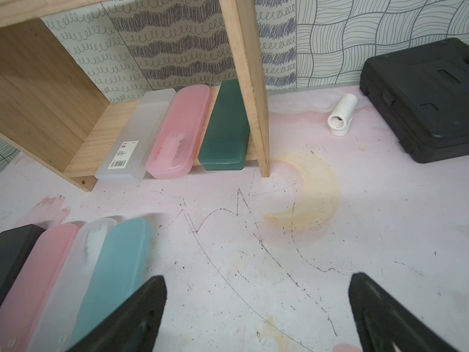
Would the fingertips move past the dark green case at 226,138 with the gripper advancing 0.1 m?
no

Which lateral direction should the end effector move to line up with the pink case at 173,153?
left

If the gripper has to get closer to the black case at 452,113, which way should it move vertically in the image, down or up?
up

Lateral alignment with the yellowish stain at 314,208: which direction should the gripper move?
right

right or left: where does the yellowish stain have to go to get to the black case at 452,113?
right

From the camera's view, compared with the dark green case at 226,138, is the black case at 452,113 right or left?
right

